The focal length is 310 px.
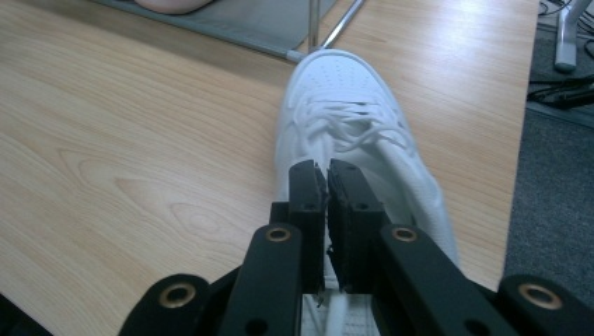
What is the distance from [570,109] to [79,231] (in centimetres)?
155.2

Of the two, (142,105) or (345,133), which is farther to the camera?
(142,105)

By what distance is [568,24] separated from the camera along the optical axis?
136.9cm

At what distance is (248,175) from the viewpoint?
9.97 inches

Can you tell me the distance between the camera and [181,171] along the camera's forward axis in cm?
25.7

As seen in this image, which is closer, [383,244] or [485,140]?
[383,244]

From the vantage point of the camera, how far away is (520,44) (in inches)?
13.57

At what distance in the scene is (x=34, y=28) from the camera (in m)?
0.39

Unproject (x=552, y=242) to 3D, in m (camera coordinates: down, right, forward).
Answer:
(0.221, 0.750, 0.883)

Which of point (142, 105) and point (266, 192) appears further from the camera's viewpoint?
point (142, 105)

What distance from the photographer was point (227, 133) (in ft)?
0.92

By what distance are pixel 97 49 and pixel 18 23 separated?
138 mm

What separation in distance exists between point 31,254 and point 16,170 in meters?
0.09

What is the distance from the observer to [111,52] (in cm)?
35.3

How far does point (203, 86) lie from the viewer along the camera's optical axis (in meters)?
0.32

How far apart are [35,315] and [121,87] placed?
21.8 cm

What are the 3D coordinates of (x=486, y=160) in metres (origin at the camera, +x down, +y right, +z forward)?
(-0.006, 0.162, 0.258)
